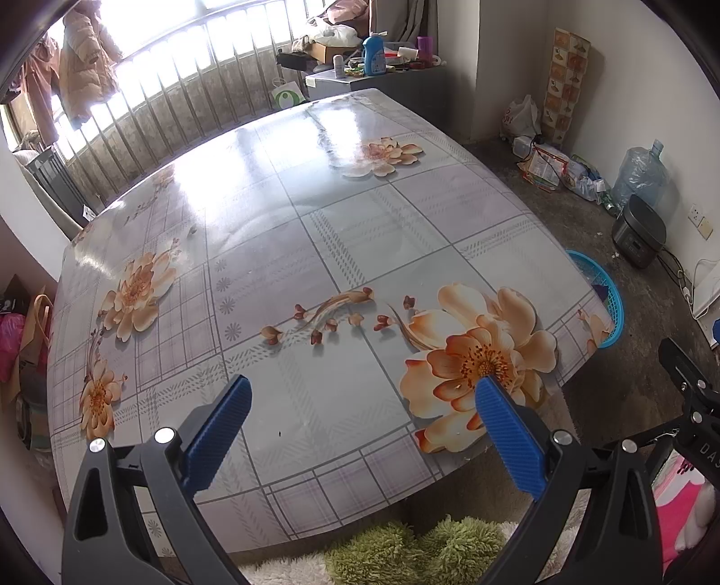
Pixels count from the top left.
If I'm looking through this camera, how far away is the spot at pixel (356, 329)? (in inches) Number only.
7.3
I'd like to know which is nearer the camera: the spot at pixel (414, 430) or the spot at pixel (508, 245).
spot at pixel (414, 430)
Please report the distance between the lens and the spot at pixel (295, 267). (in inches) Number only.
8.7
Depth of the spot at pixel (510, 152) from the viewer? (in inches) Number only.
45.0
Tell me the distance from the viewpoint to the spot at pixel (428, 234). (in inches) Number only.
8.9
Quick check: how far is the spot at pixel (356, 329) from the spot at pixel (295, 267)? (in inches) Number only.
3.0
So how far away from us is the spot at pixel (379, 432) in this picture? (in inches) Number only.
5.8
How much distance lies between the spot at pixel (510, 152) and the spot at pixel (428, 234), point to point? (in inches) Number only.
54.4
